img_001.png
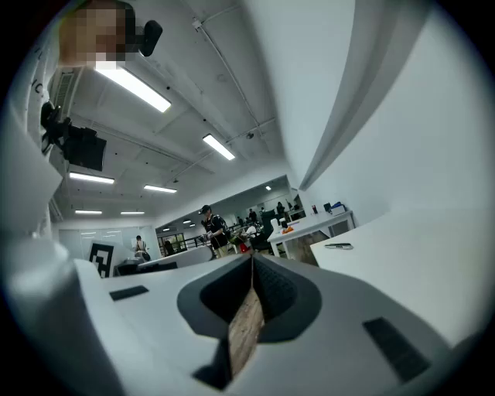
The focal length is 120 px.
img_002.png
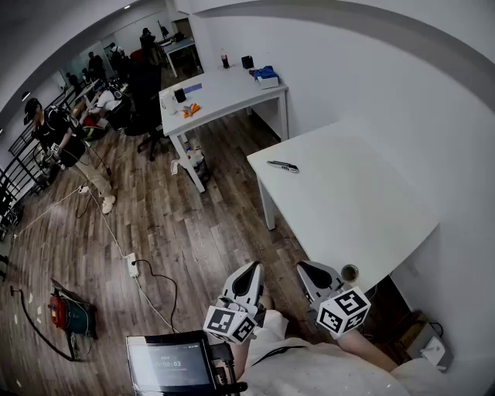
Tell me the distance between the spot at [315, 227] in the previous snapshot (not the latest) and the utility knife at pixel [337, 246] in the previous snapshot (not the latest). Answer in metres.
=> Approximately 0.77 m.
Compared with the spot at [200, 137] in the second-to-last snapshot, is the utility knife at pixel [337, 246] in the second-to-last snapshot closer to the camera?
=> Yes.
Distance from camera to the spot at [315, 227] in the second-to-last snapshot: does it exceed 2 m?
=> No.
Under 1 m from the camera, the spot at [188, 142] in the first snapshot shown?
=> No.
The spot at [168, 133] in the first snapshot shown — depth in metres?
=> Approximately 2.34 m.
